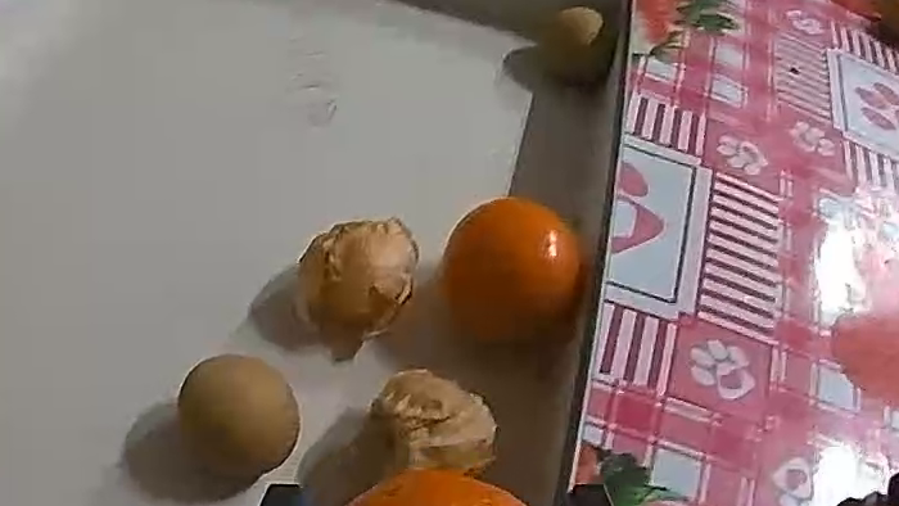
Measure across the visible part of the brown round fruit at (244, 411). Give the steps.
Real size ≈ 2.6 cm
Opposite edges: (184, 448), (288, 385)
Size in pixels = √((288 − 184)² + (448 − 385)²) = 122 px
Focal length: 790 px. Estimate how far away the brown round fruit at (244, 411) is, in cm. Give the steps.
Distance = focal length × real size ÷ size in pixels = 790 × 2.6 ÷ 122 = 16.8 cm
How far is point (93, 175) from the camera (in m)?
0.22
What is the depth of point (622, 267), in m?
0.23
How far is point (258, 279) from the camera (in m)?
0.20
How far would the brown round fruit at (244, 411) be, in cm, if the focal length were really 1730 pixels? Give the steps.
Distance = focal length × real size ÷ size in pixels = 1730 × 2.6 ÷ 122 = 36.9 cm
